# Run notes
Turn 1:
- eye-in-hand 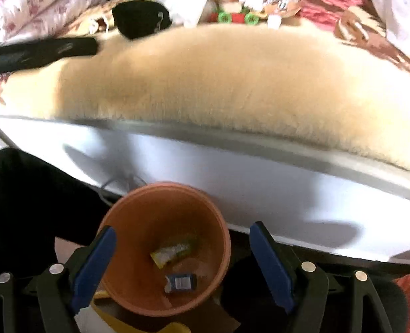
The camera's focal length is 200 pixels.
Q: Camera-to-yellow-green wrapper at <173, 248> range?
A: 50.3 cm.
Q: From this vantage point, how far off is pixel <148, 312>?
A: 24.4 cm.
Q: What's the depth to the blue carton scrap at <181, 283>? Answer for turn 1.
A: 45.0 cm.
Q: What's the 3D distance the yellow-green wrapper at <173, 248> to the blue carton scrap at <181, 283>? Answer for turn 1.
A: 9.7 cm.
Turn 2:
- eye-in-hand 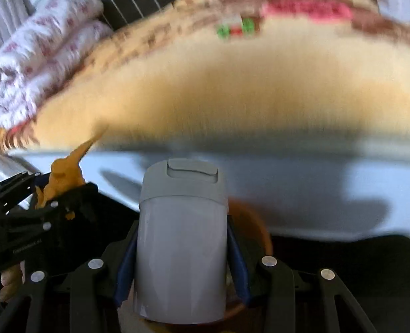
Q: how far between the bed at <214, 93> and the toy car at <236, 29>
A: 18.2 cm.
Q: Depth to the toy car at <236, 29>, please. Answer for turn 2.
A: 26.4 cm.
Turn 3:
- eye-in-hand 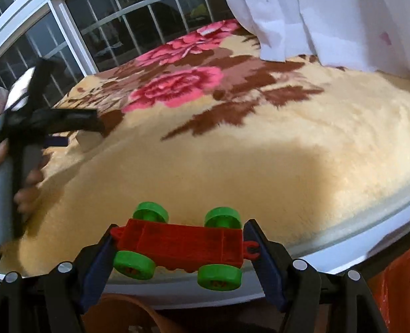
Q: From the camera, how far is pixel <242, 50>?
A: 45.5 cm.
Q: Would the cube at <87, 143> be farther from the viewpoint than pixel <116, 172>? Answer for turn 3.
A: Yes.
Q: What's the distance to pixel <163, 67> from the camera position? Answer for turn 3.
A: 49.8 cm.
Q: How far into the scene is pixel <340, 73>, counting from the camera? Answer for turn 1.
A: 12.5 cm.
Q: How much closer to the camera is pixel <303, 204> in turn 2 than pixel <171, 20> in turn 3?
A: 32.9 cm.
